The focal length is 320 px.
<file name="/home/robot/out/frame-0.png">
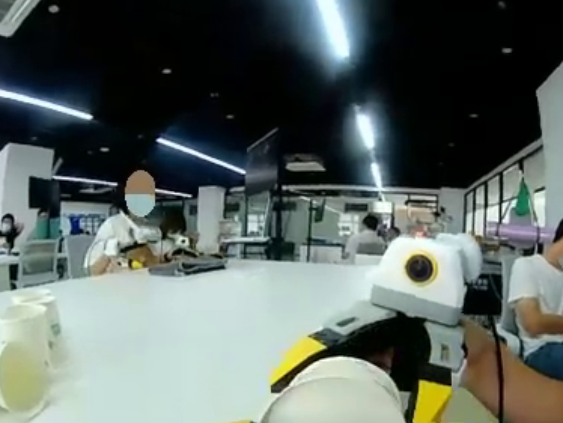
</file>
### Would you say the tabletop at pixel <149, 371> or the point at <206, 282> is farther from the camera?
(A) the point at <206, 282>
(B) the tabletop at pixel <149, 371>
(A) the point at <206, 282>

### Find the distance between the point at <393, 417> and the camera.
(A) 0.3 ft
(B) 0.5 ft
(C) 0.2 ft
(A) 0.3 ft

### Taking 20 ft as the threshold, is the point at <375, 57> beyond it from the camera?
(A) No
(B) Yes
(A) No

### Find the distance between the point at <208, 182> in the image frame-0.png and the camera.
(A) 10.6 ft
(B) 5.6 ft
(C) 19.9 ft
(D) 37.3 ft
(C) 19.9 ft

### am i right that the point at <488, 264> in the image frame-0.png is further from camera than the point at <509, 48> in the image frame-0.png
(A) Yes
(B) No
(A) Yes

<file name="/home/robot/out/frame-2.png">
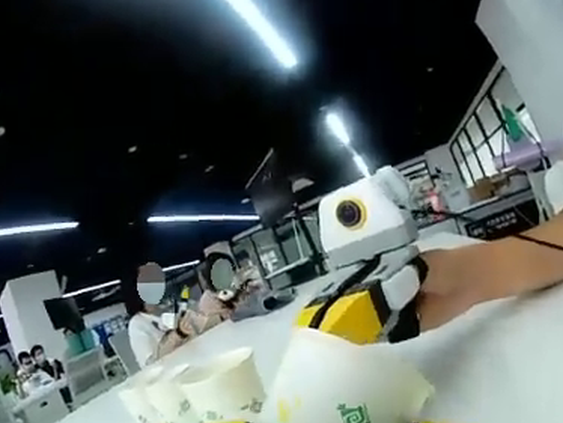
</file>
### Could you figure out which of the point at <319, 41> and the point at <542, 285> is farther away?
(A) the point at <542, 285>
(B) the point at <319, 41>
(B) the point at <319, 41>

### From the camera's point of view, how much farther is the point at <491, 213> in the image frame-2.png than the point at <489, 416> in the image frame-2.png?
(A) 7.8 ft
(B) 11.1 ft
(A) 7.8 ft

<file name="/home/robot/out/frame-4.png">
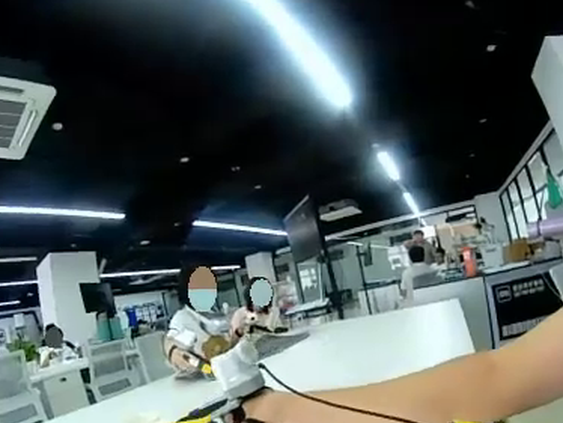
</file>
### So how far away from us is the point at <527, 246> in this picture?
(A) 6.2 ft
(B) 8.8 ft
(B) 8.8 ft

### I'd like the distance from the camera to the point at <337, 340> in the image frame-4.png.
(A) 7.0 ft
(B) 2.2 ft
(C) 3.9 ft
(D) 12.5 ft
(C) 3.9 ft

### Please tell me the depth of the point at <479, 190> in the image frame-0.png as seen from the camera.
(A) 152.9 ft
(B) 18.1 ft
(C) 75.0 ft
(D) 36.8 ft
(B) 18.1 ft

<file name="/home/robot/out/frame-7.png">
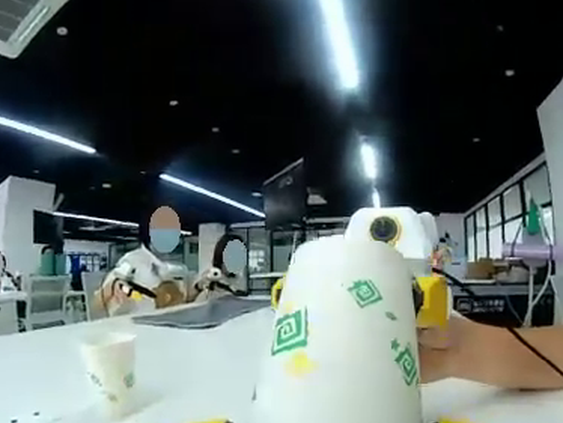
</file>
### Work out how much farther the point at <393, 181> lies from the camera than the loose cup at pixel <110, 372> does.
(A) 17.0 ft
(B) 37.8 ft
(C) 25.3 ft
(A) 17.0 ft

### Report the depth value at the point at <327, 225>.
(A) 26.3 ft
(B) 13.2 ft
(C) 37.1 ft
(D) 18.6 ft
(D) 18.6 ft

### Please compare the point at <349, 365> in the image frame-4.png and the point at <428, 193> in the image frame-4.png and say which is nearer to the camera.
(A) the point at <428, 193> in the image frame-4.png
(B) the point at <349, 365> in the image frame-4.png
(B) the point at <349, 365> in the image frame-4.png

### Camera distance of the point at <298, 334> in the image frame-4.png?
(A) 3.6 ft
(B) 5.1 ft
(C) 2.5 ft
(B) 5.1 ft

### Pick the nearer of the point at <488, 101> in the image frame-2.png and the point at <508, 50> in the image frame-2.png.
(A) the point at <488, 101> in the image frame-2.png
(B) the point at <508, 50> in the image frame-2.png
(B) the point at <508, 50> in the image frame-2.png

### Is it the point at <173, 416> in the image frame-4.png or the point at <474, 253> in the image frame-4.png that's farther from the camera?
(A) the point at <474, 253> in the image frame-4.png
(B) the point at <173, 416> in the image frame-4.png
(A) the point at <474, 253> in the image frame-4.png

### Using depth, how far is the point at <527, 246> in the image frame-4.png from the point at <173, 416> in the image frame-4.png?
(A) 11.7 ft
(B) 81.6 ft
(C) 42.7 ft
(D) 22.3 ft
(A) 11.7 ft

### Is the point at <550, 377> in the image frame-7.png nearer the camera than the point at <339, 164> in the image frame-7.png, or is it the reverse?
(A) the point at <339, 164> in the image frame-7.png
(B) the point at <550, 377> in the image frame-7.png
(B) the point at <550, 377> in the image frame-7.png

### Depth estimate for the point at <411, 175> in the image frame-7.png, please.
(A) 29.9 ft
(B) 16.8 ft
(B) 16.8 ft

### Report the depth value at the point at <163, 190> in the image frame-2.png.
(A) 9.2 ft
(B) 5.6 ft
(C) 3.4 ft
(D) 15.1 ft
(D) 15.1 ft

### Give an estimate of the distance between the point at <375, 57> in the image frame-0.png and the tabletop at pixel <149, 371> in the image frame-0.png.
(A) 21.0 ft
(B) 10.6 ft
(B) 10.6 ft

